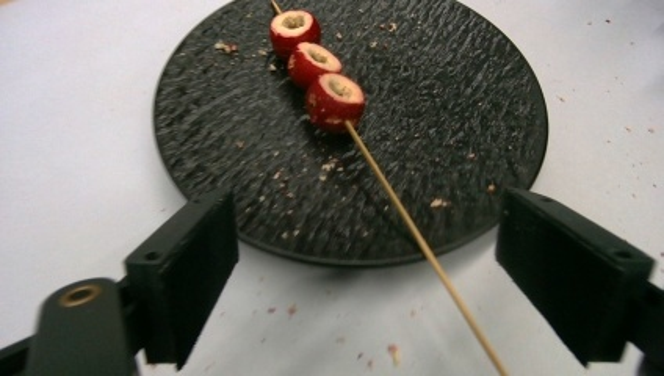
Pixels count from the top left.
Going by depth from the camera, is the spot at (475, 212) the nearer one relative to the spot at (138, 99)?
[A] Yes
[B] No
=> A
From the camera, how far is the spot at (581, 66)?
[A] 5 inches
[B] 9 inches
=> B
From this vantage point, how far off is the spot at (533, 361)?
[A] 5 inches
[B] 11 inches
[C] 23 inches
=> A
